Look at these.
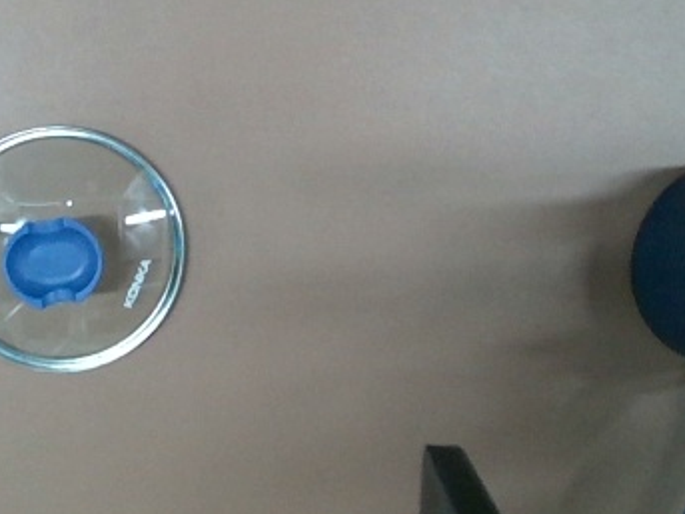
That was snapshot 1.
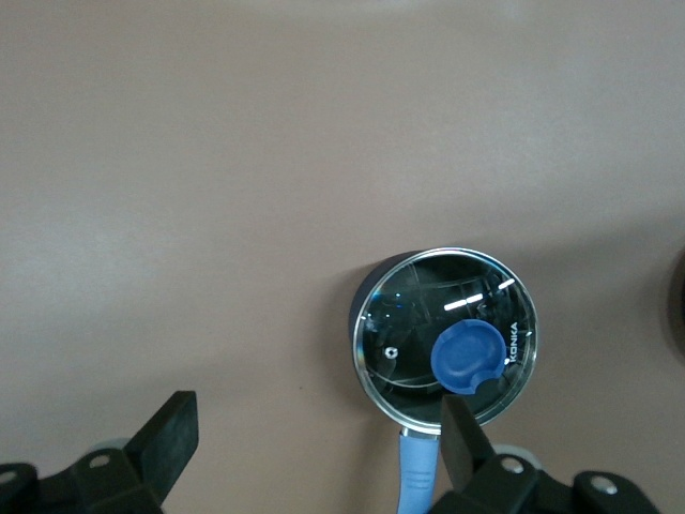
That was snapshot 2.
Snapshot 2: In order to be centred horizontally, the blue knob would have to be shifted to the left.
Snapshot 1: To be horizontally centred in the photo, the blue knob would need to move right.
